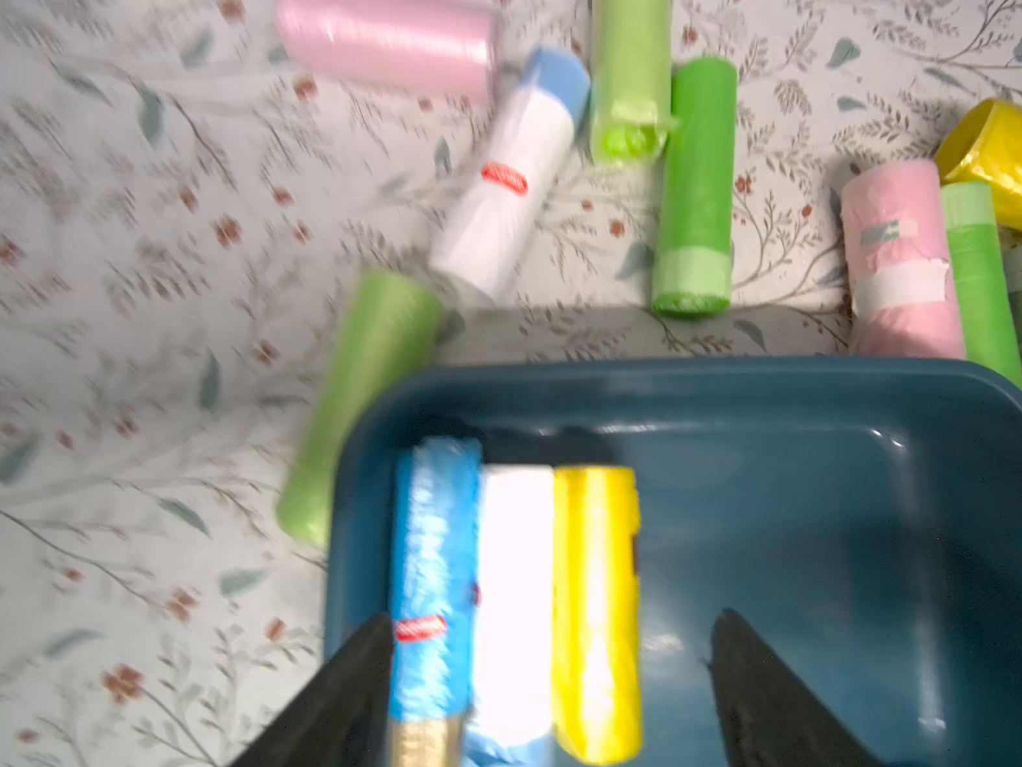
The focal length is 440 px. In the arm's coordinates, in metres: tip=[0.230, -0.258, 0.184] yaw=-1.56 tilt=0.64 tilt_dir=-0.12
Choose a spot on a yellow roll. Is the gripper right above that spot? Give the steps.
Yellow roll: pixel (598, 721)
Going straight down, the gripper lands at: (526, 538)
Gap right in the image ~ 0.033 m
Gap up in the image ~ -0.075 m
Image right, in the arm's axes = (cos(yaw), sin(yaw)) = (cos(-1.56), sin(-1.56)) = (0.011, -1.000)
Image up, in the arm's axes = (-sin(yaw), cos(yaw)) = (1.000, 0.011)
Move = gap right * image right + gap up * image up = 0.033 * (0.011, -1.000) + (-0.075) * (1.000, 0.011) = (-0.075, -0.034) m
Goal = tip + move = (0.230, -0.258) + (-0.075, -0.034) = (0.155, -0.292) m
Distance to move = sqrt((-0.075)**2 + (-0.034)**2) = 0.082 m
Lined up (within 0.02 m)? 0.082 >= 0.02, so no
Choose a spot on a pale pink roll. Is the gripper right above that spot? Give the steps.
Pale pink roll: pixel (905, 303)
Going straight down, the gripper lands at: (526, 538)
Gap right in the image ~ 0.217 m
Gap up in the image ~ 0.119 m
Image right, in the arm's axes = (cos(yaw), sin(yaw)) = (cos(-1.56), sin(-1.56)) = (0.011, -1.000)
Image up, in the arm's axes = (-sin(yaw), cos(yaw)) = (1.000, 0.011)
Move = gap right * image right + gap up * image up = 0.217 * (0.011, -1.000) + 0.119 * (1.000, 0.011) = (0.121, -0.216) m
Goal = tip + move = (0.230, -0.258) + (0.121, -0.216) = (0.351, -0.474) m
Distance to move = sqrt(0.121**2 + (-0.216)**2) = 0.248 m
Lined up (within 0.02 m)? 0.248 >= 0.02, so no
